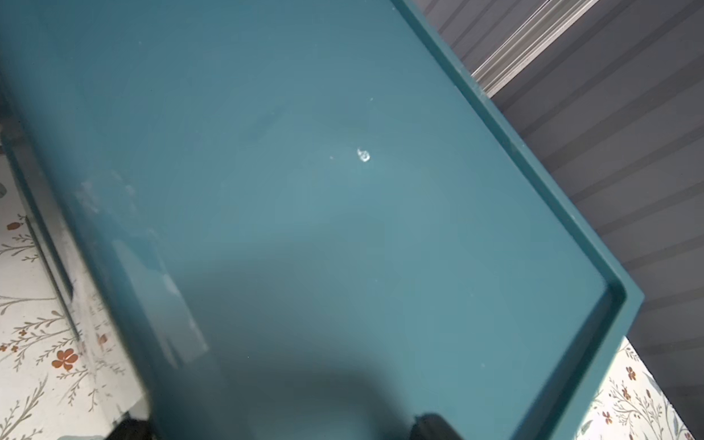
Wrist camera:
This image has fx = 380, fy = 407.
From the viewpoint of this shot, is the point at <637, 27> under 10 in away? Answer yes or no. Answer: No.
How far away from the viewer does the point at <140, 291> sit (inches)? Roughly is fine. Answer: 3 in.
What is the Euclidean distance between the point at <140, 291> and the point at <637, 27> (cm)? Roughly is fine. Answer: 68 cm.
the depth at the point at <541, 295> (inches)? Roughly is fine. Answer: 6 in.
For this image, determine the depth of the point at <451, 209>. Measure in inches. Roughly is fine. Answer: 6 in.
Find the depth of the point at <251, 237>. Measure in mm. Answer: 97 mm.
